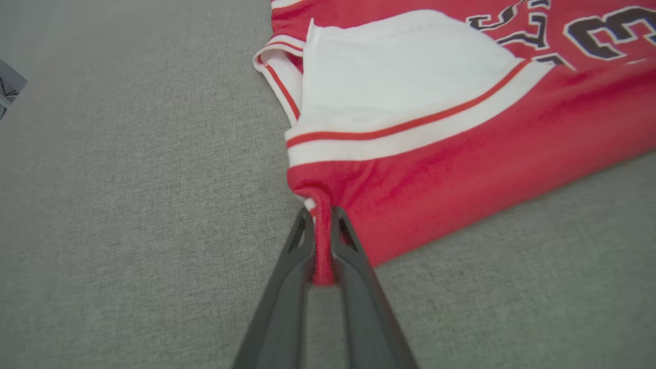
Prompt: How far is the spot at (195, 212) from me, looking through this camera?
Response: 0.128 m

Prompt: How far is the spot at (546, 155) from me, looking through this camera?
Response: 0.120 m

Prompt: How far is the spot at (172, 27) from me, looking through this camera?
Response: 0.228 m

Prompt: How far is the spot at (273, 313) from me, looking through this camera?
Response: 0.061 m

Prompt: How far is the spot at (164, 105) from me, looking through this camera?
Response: 0.168 m

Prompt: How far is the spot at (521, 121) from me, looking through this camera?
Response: 0.126 m

